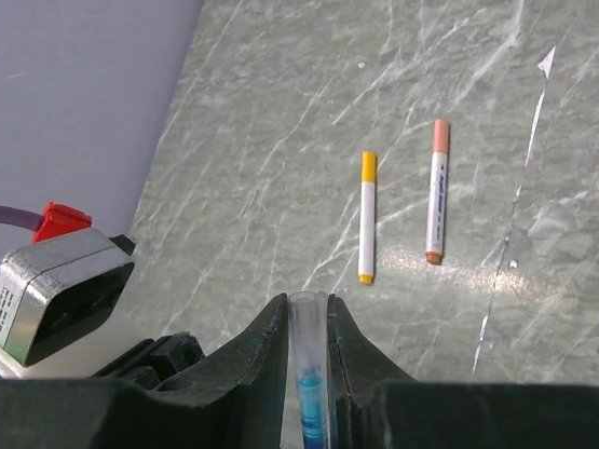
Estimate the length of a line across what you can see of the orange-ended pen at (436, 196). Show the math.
Real size ≈ 12.3 cm
Opposite edges: (433, 263), (441, 120)
Size in the image = sqrt((441 - 433)^2 + (263 - 120)^2) = 143 px
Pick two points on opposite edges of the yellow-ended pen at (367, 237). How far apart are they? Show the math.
Real size ≈ 12.3 cm
Opposite edges: (366, 284), (369, 152)
Size in the image = sqrt((369 - 366)^2 + (284 - 152)^2) = 132 px
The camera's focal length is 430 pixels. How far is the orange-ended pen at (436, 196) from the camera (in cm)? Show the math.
Distance from the camera = focal length * real size / size in the image = 430 * 12.3 / 143 = 37.0 cm
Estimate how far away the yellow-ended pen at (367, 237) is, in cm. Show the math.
Distance from the camera = focal length * real size / size in the image = 430 * 12.3 / 132 = 40.1 cm
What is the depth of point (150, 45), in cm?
61.8
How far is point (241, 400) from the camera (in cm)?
6.5
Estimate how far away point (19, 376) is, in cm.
15.7
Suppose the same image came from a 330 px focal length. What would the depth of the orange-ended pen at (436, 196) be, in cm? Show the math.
Distance from the camera = focal length * real size / size in the image = 330 * 12.3 / 143 = 28.4 cm
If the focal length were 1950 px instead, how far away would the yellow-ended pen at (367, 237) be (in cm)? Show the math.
Distance from the camera = focal length * real size / size in the image = 1950 * 12.3 / 132 = 181.7 cm
